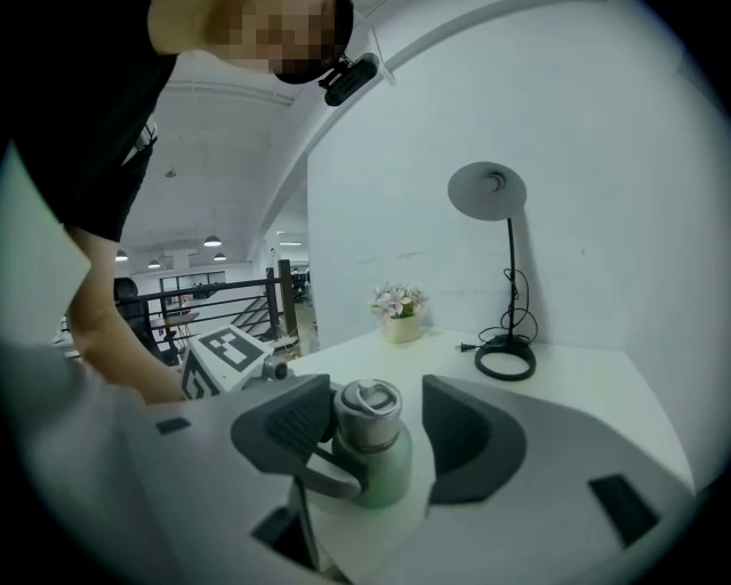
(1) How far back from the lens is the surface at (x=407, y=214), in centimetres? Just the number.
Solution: 66.5
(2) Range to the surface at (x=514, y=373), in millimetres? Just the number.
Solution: 283
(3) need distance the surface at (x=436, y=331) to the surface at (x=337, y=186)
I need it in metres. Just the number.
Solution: 1.058
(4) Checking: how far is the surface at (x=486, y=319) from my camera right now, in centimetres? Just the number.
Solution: 48.3
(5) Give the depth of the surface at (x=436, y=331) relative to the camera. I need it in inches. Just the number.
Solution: 22.6
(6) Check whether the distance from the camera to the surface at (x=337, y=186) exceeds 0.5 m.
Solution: Yes.
